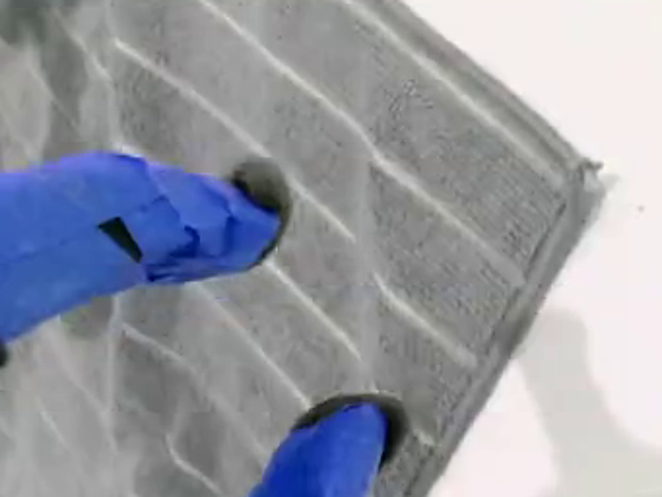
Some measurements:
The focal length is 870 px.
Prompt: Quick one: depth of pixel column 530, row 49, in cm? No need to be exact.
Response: About 21 cm

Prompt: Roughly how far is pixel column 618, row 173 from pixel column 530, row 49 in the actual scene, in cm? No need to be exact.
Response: About 4 cm

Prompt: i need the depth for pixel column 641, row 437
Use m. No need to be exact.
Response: About 0.19 m

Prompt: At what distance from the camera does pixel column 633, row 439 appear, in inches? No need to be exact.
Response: About 7 in

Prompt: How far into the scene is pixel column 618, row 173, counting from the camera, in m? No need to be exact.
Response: About 0.19 m

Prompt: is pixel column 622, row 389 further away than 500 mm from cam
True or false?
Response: False

